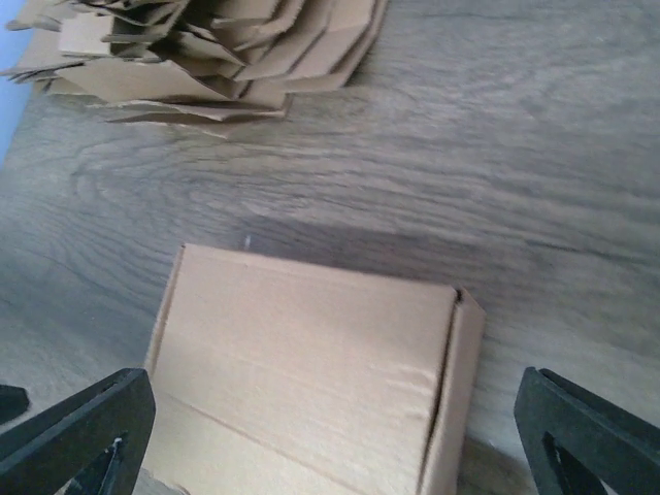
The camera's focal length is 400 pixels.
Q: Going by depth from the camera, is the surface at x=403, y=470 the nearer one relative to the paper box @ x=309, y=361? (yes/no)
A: Yes.
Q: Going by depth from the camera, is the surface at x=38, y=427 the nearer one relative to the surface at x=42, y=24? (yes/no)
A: Yes.
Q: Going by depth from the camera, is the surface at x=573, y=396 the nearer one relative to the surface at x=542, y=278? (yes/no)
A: Yes.
